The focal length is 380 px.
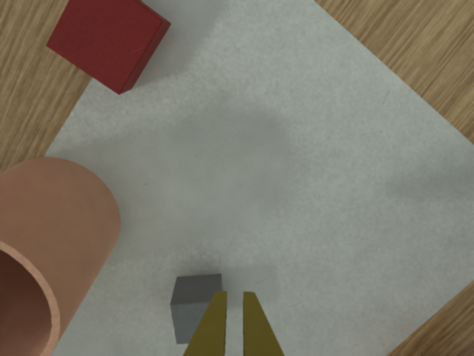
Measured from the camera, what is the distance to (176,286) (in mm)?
207

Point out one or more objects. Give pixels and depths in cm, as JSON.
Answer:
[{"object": "cube", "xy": [192, 303], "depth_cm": 19.2}, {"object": "block", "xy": [109, 39], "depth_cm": 15.2}]

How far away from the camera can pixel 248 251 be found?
211 mm

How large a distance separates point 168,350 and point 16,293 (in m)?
0.096

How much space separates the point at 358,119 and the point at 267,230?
0.075 metres

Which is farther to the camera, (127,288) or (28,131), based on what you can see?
(127,288)

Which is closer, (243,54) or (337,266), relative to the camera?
(243,54)

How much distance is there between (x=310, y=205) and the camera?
7.94 inches

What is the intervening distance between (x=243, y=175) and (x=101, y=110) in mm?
77

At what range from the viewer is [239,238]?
8.19 inches

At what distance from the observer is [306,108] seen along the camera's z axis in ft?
0.605

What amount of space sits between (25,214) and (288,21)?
0.446 ft

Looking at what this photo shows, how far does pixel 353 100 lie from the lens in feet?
0.601

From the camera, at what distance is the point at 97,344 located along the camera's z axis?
23.2 cm

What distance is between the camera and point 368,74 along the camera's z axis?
179 mm

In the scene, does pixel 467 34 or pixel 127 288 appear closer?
pixel 467 34

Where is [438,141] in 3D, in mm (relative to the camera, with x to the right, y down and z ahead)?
(102, -19, 190)

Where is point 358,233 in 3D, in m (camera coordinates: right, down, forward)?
(0.067, 0.030, 0.208)
